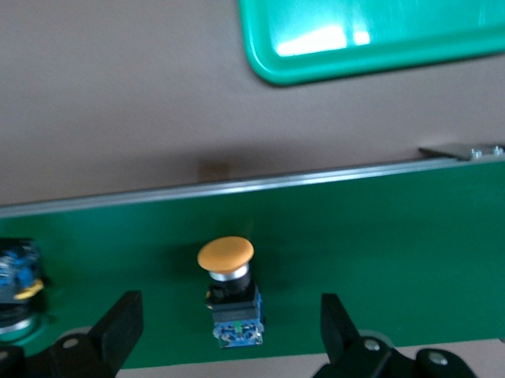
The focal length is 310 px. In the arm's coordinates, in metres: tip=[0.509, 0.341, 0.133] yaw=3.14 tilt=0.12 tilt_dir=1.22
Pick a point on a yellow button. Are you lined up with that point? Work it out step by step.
Yellow button: pixel (229, 292)
Spot straight below the gripper: (240, 266)
Error right in the picture ~ -0.008 m
Error up in the picture ~ -0.019 m
Picture right, in the arm's axes = (cos(yaw), sin(yaw)) = (cos(3.14), sin(3.14)) = (-1.000, 0.002)
Picture up, in the arm's axes = (-sin(yaw), cos(yaw)) = (-0.002, -1.000)
Move = error right * picture right + error up * picture up = -0.008 * (-1.000, 0.002) + (-0.019) * (-0.002, -1.000) = (0.008, 0.019) m
Goal = tip + move = (0.509, 0.341) + (0.008, 0.019) = (0.517, 0.360) m
Distance to move = sqrt(0.008**2 + 0.019**2) = 0.021 m
Lined up (within 0.02 m)? 0.021 >= 0.02, so no
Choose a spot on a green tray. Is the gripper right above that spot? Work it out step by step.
Green tray: pixel (371, 47)
Spot straight below the gripper: (240, 266)
Error right in the picture ~ 0.106 m
Error up in the picture ~ 0.152 m
Picture right, in the arm's axes = (cos(yaw), sin(yaw)) = (cos(3.14), sin(3.14)) = (-1.000, 0.002)
Picture up, in the arm's axes = (-sin(yaw), cos(yaw)) = (-0.002, -1.000)
Move = error right * picture right + error up * picture up = 0.106 * (-1.000, 0.002) + 0.152 * (-0.002, -1.000) = (-0.106, -0.152) m
Goal = tip + move = (0.509, 0.341) + (-0.106, -0.152) = (0.403, 0.189) m
Distance to move = sqrt((-0.106)**2 + (-0.152)**2) = 0.185 m
Lined up (within 0.02 m)? 0.185 >= 0.02, so no
